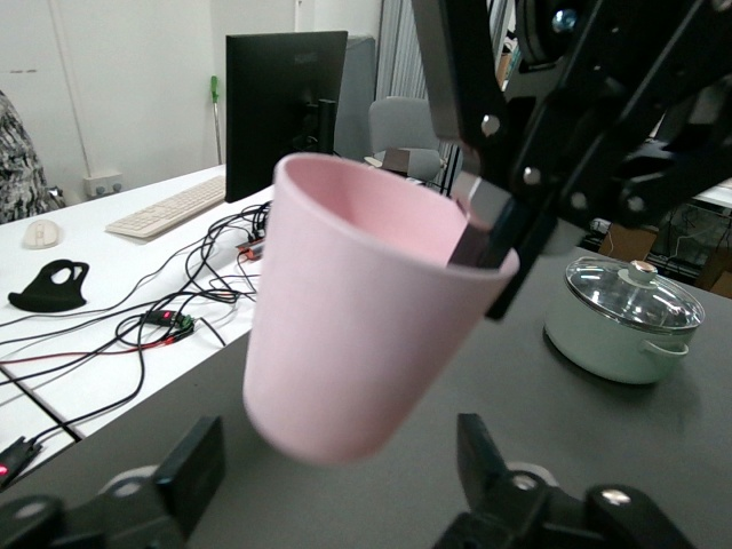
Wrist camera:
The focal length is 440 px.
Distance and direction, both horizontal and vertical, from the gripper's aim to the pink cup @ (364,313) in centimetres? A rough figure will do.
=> Right: 1 cm, up: 5 cm.
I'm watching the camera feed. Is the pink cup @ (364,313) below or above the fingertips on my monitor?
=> Above.
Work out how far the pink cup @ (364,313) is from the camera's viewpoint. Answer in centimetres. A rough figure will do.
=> 15 cm.
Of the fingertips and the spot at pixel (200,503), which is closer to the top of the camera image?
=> The fingertips.
